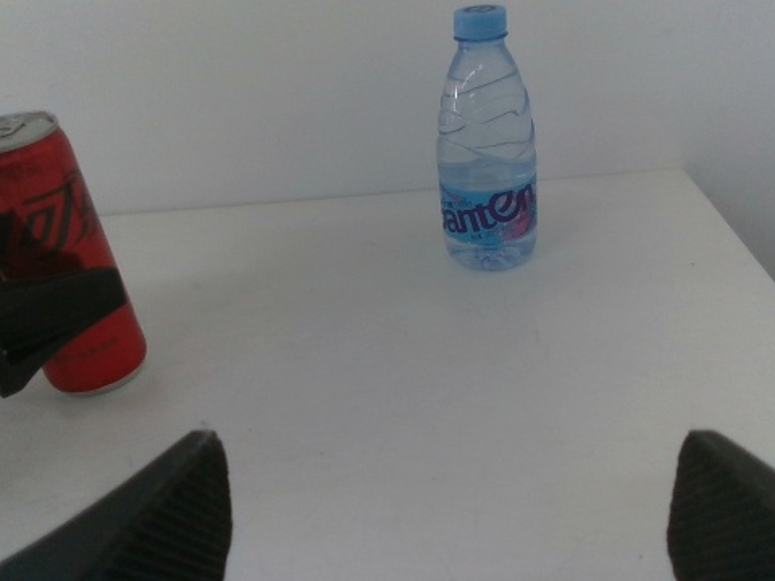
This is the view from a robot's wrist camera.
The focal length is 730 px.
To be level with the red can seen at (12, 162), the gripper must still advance 23.3 cm.
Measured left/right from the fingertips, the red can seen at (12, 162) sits 19.0 cm to the left.
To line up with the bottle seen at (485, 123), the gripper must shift right.
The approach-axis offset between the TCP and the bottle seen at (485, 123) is 35.1 cm.
